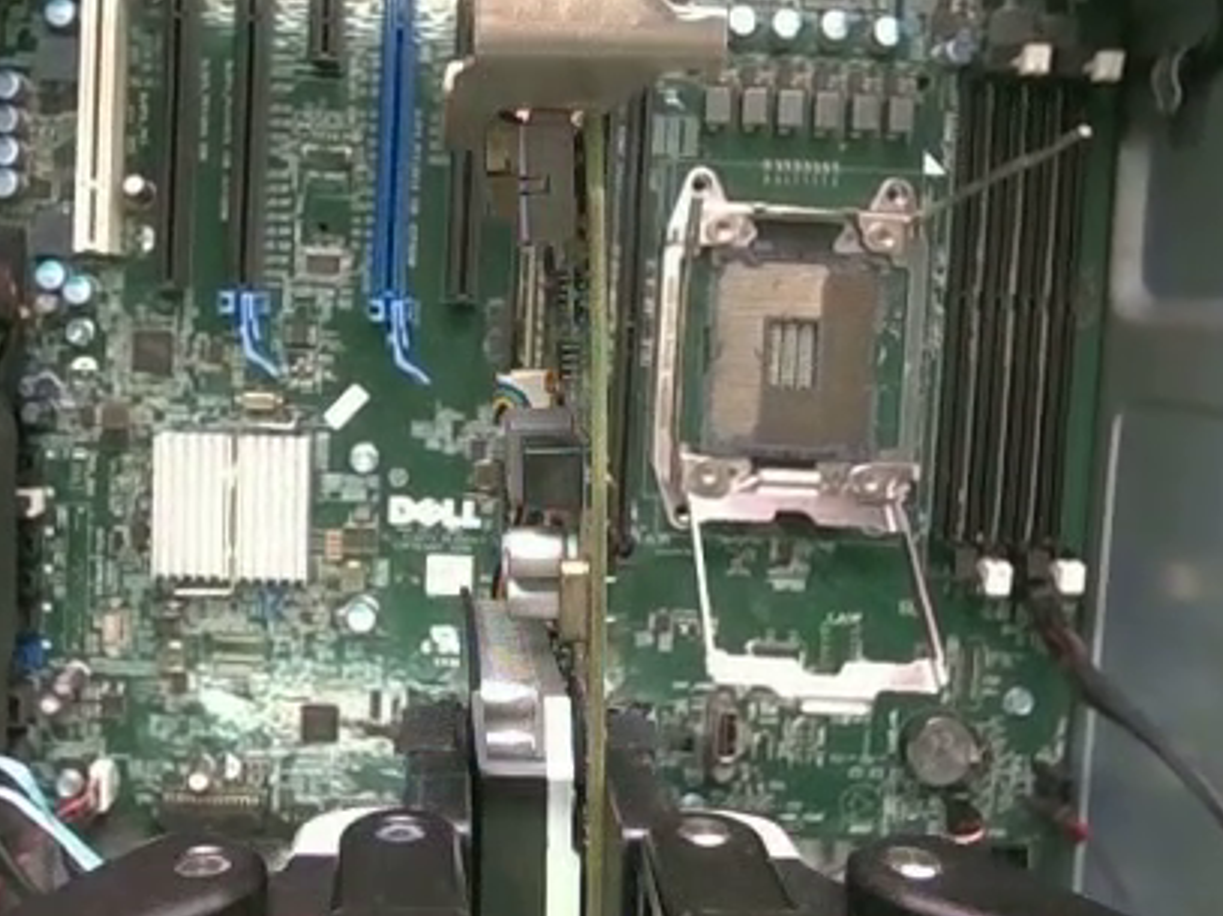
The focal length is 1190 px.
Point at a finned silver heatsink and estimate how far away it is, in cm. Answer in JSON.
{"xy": [226, 494], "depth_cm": 33.3}
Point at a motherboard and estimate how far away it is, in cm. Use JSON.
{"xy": [304, 352], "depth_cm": 33.8}
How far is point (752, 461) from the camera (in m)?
0.339
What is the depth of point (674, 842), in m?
0.108
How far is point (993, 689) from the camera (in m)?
0.347
